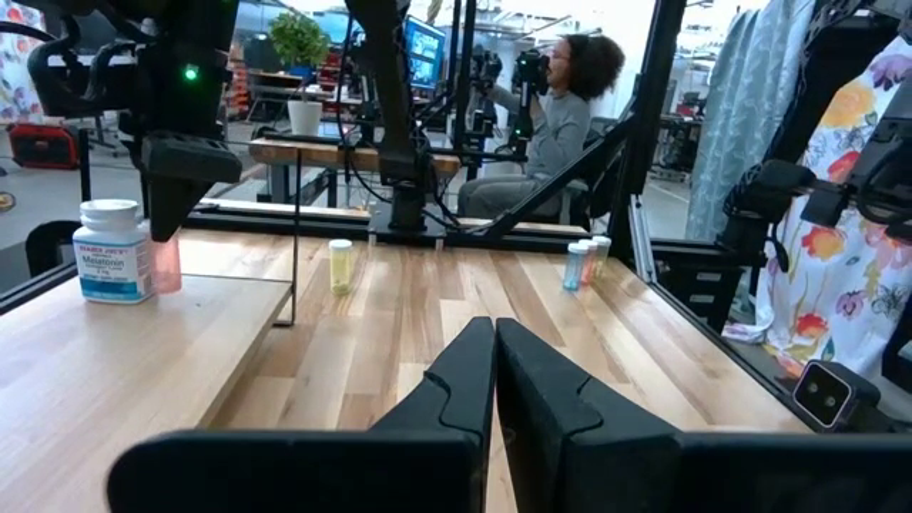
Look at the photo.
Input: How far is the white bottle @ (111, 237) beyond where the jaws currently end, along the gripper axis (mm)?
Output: 264 mm
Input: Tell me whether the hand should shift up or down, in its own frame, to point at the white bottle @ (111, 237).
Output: down
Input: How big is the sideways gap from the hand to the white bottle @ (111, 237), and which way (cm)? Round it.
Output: 30 cm to the left
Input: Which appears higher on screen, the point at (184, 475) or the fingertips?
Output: the fingertips
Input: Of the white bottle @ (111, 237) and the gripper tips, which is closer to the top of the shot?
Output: the white bottle @ (111, 237)
